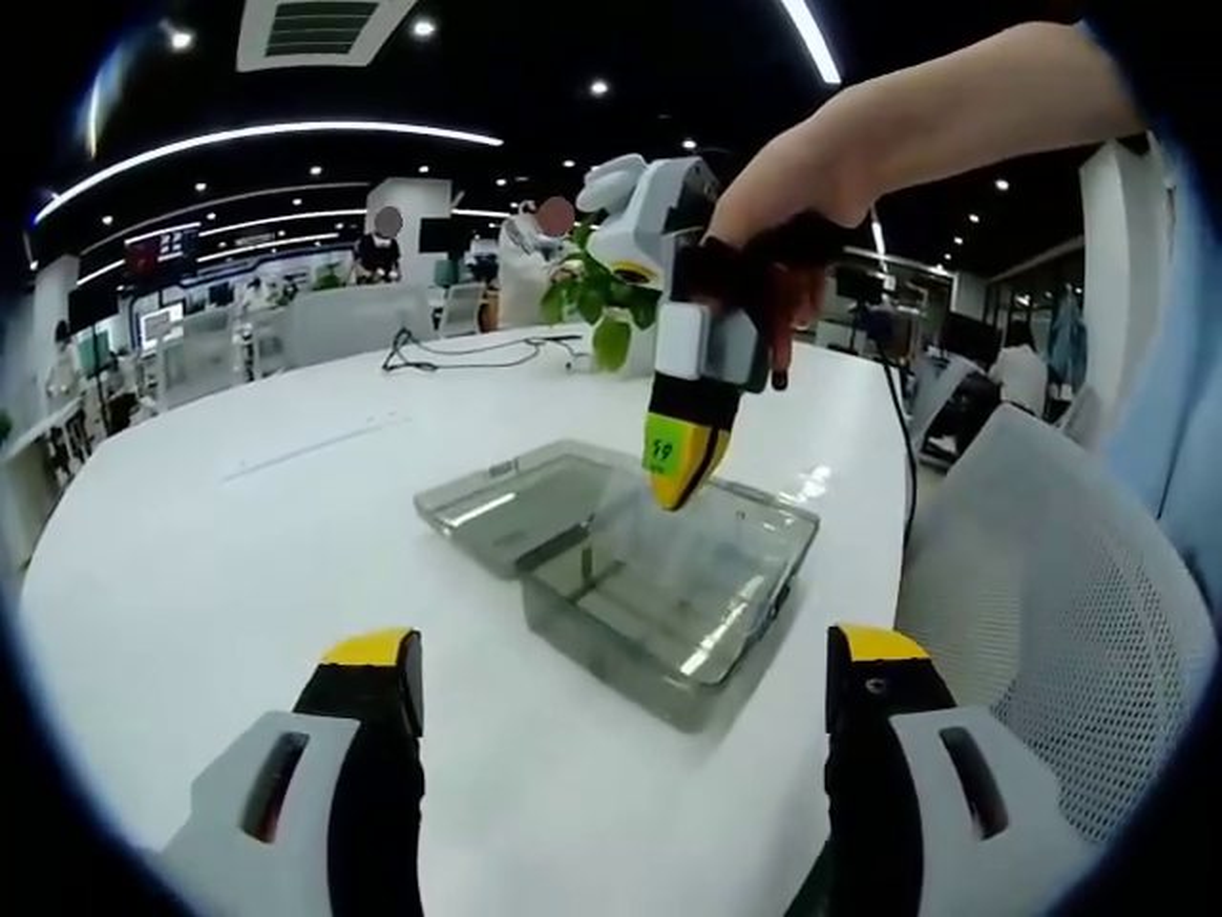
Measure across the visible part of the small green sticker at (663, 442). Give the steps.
True size ≈ 2.7 cm
Endpoints: (657, 474), (668, 418)
Apparent size = sqrt((668 - 657)^2 + (474 - 418)^2) = 57 px
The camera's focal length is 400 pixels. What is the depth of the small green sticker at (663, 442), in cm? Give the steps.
Distance = focal length * true size / apparent size = 400 * 2.7 / 57 = 18.9 cm
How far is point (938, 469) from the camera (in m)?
2.107
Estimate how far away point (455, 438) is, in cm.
43.2
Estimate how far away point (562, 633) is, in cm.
20.0
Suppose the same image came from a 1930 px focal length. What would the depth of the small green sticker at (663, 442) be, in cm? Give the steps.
Distance = focal length * true size / apparent size = 1930 * 2.7 / 57 = 91.4 cm
